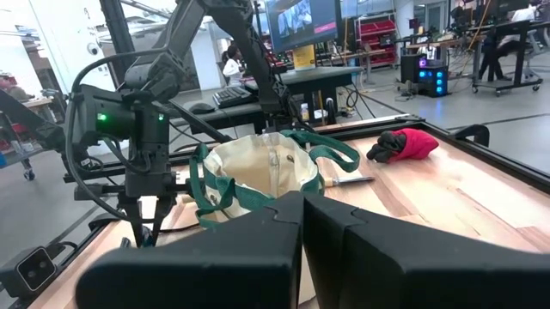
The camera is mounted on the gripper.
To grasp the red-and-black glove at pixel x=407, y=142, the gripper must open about 0.057m.
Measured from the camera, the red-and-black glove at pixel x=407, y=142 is 0.571m away.
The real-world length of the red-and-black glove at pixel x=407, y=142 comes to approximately 0.129m.
